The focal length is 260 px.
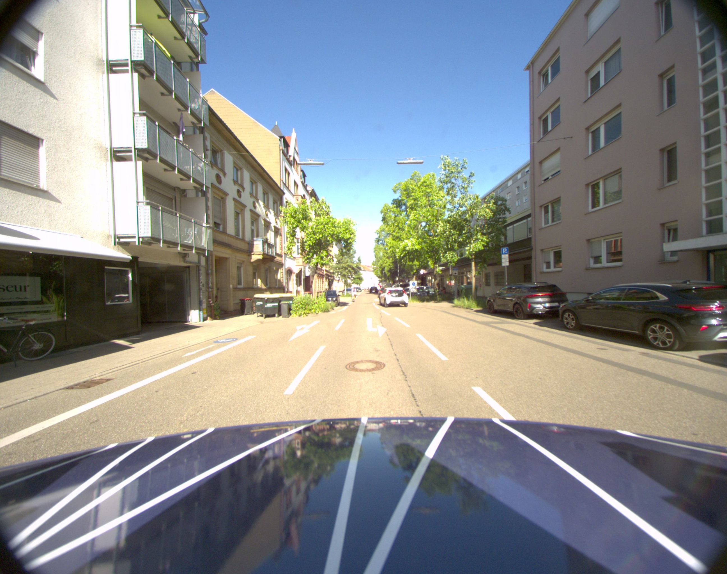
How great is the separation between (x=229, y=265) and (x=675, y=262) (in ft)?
66.2

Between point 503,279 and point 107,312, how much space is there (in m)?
28.5

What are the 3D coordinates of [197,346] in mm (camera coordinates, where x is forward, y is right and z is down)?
(8372, -5496, 1853)

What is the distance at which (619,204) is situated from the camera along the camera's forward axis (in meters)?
11.0

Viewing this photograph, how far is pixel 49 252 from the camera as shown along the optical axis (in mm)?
5528

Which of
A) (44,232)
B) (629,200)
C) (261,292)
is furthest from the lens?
(261,292)

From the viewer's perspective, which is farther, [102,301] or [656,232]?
[656,232]

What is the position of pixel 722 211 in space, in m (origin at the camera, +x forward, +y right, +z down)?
(7.87, 11.02, -2.41)

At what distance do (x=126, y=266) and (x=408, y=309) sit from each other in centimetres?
1479

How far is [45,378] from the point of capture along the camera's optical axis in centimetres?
534

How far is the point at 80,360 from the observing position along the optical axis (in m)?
6.60

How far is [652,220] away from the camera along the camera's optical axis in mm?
9743

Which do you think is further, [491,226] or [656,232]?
[491,226]

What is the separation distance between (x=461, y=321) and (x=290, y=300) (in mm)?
9891

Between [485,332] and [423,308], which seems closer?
[485,332]

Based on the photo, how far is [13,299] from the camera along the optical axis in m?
5.91

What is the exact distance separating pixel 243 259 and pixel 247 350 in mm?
11117

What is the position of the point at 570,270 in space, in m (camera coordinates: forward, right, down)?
(13.73, 11.06, -1.04)

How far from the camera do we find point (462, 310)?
682 inches

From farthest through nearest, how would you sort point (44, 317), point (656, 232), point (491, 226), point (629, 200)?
point (491, 226)
point (629, 200)
point (656, 232)
point (44, 317)

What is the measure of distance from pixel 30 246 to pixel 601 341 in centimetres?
1426

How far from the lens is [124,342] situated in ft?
27.9

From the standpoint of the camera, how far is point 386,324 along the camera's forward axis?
1115 centimetres
